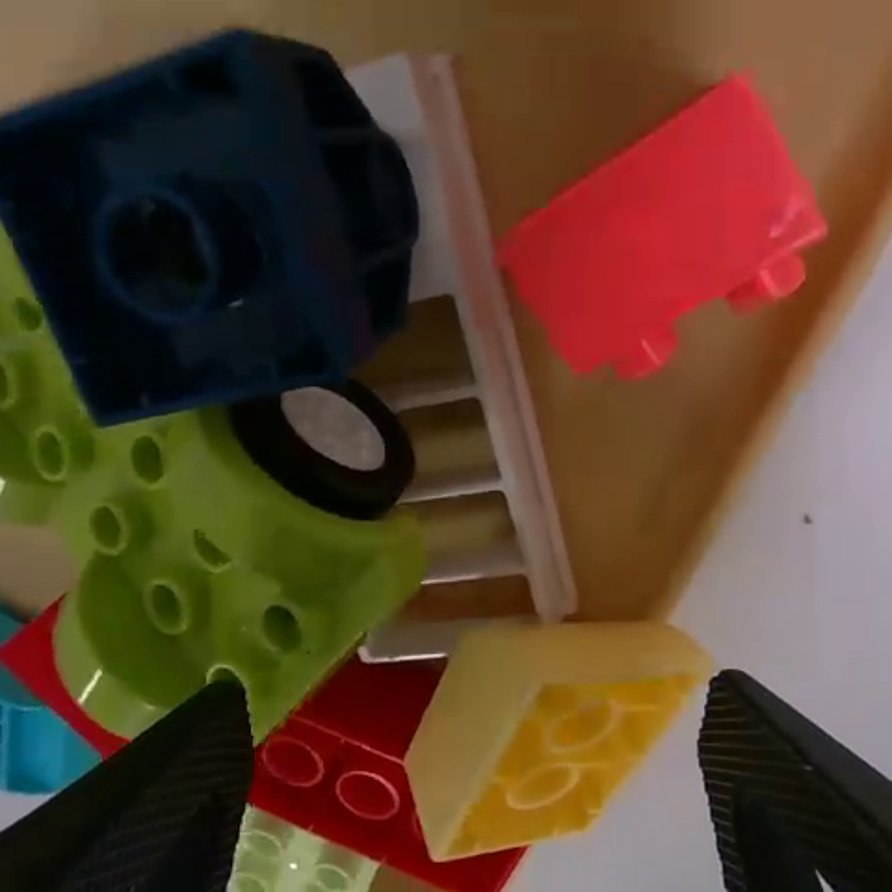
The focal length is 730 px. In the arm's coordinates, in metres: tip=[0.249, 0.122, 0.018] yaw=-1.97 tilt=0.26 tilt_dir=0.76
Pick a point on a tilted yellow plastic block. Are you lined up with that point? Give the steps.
Tilted yellow plastic block: pixel (552, 746)
Where the gripper would land: (496, 664)
Offset right in the picture ≈ 0.009 m
Offset up in the picture ≈ -0.014 m
Picture right, in the arm's axes = (cos(yaw), sin(yaw)) = (cos(-1.97), sin(-1.97)) = (-0.389, -0.921)
Picture up, in the arm's axes = (-sin(yaw), cos(yaw)) = (0.921, -0.389)
Move = offset right × picture right + offset up × picture up = 0.009 × (-0.389, -0.921) + (-0.014) × (0.921, -0.389) = (-0.016, -0.003) m
New position = tip + move = (0.249, 0.122) + (-0.016, -0.003) = (0.233, 0.119) m
Distance to move = √((-0.016)² + (-0.003)²) = 0.016 m
Lined up (within 0.02 m)? 0.016 < 0.02, so yes
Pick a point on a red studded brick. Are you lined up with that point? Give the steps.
Red studded brick: pixel (368, 794)
Where the gripper would land: (496, 664)
Offset right in the picture ≈ -0.028 m
Offset up in the picture ≈ -0.047 m
Picture right, in the arm's axes = (cos(yaw), sin(yaw)) = (cos(-1.97), sin(-1.97)) = (-0.389, -0.921)
Picture up, in the arm's axes = (-sin(yaw), cos(yaw)) = (0.921, -0.389)
Move = offset right × picture right + offset up × picture up = -0.028 × (-0.389, -0.921) + (-0.047) × (0.921, -0.389) = (-0.032, 0.044) m
New position = tip + move = (0.249, 0.122) + (-0.032, 0.044) = (0.217, 0.166) m
Distance to move = √((-0.032)² + 0.044²) = 0.054 m
Lined up (within 0.02 m)? 0.054 ≥ 0.02, so no
